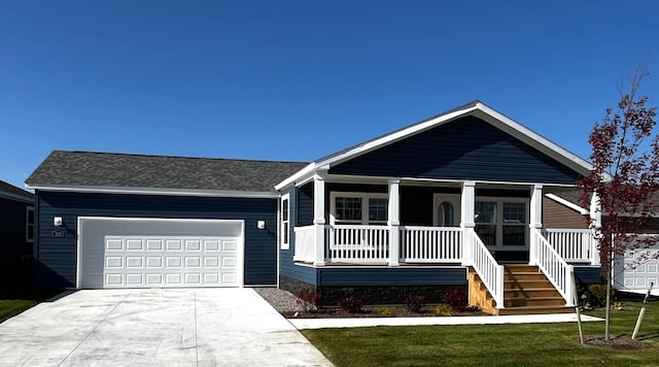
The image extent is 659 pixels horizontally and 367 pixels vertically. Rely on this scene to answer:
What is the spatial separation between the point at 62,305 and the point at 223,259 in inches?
248

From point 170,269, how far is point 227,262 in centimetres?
181

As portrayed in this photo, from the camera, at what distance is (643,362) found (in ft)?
28.2

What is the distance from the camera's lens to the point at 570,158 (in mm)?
15977

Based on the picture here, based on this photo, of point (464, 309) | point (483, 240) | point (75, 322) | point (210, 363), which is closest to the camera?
point (210, 363)

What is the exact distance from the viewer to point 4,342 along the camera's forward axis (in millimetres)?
9539

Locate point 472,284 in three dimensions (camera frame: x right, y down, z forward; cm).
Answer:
(351, 247, 1489)

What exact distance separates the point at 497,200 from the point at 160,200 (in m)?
10.6

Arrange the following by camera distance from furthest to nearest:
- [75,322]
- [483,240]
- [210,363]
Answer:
[483,240] > [75,322] > [210,363]

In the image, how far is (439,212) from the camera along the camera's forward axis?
17875 millimetres

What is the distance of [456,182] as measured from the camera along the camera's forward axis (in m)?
15.7

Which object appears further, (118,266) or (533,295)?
(118,266)

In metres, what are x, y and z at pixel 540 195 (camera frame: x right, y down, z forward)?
(5.56, 0.31, 15.97)

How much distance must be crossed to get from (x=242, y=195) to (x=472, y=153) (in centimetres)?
785

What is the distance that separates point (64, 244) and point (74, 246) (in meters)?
0.30

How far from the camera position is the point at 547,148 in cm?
1595

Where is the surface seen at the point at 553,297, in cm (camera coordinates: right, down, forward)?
(530, 269, 1432)

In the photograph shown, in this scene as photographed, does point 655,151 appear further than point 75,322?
No

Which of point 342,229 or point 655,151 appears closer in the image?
point 655,151

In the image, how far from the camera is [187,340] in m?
9.87

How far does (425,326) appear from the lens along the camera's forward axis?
1153 centimetres

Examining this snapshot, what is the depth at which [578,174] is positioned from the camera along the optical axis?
16.5 m

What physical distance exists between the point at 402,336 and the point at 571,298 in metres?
5.91
